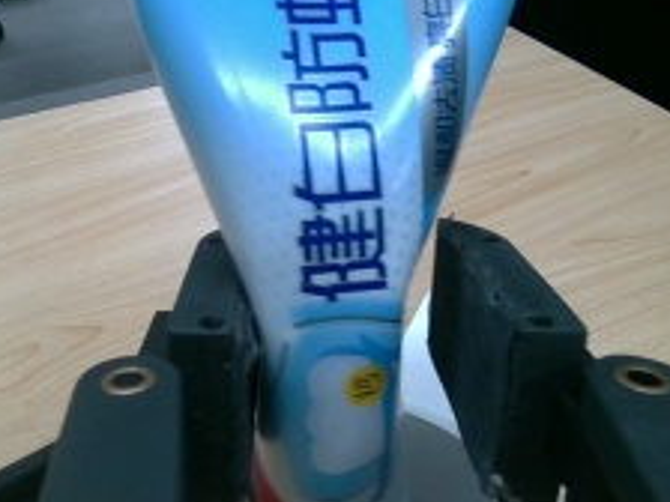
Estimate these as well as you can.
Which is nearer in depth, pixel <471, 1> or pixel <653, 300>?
Pixel <471, 1>
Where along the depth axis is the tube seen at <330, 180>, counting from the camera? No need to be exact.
78 millimetres
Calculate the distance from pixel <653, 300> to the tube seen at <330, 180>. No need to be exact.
269 millimetres
